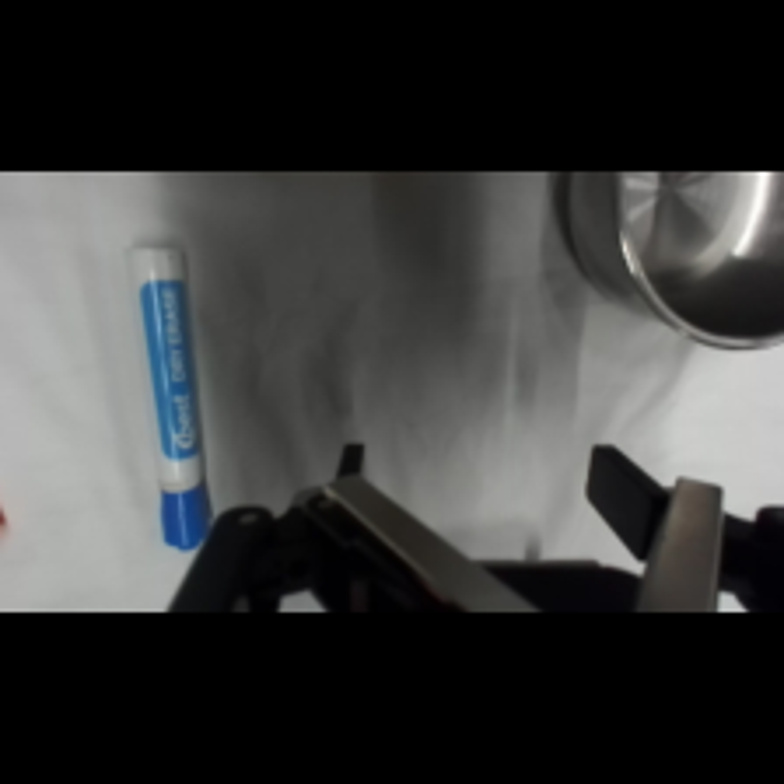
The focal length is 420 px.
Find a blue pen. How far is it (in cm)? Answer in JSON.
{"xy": [173, 390], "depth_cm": 16.3}
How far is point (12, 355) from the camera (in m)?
0.17
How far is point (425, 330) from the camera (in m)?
0.20
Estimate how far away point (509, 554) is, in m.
0.24
